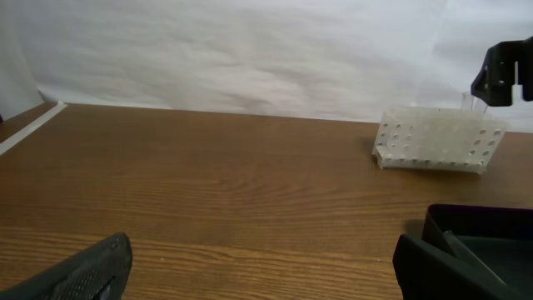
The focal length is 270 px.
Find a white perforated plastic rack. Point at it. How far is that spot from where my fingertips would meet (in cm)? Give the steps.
Where the fingertips would meet: pixel (261, 250), depth ≈ 9.6 cm
White perforated plastic rack: pixel (435, 138), depth ≈ 43.6 cm
Ahead = object depth - fingertip depth = 43.6 - 9.6 = 34.0 cm
Right of the fingertips ≈ 28.5 cm
Down from the fingertips ≈ -5.5 cm
Distance = √(ahead² + right² + down²) = √(34.0² + 28.5² + (-5.5)²) = 44.7 cm
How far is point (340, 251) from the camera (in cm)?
31.0
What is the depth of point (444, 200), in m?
0.395
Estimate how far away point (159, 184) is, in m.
0.403
